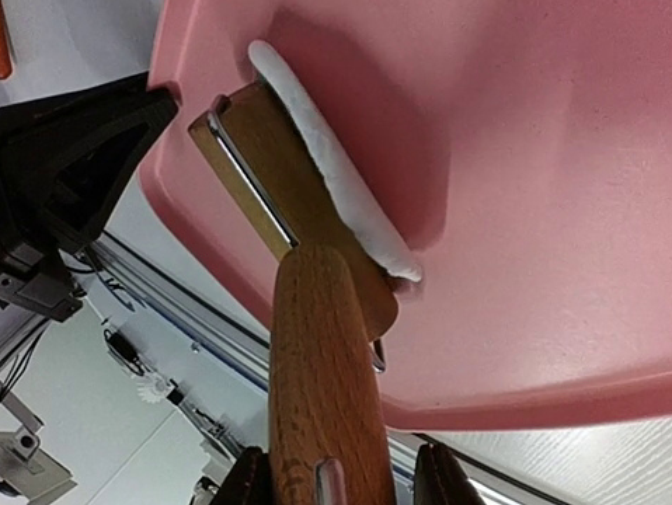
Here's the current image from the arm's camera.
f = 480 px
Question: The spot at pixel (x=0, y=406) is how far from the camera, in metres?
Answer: 0.757

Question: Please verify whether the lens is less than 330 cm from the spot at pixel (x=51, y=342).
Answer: yes

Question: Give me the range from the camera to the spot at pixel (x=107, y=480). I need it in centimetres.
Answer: 165.3

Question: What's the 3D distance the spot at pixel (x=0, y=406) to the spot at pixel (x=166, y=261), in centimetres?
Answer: 69.2

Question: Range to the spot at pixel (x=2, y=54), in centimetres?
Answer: 30.7

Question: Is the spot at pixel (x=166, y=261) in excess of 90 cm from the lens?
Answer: no

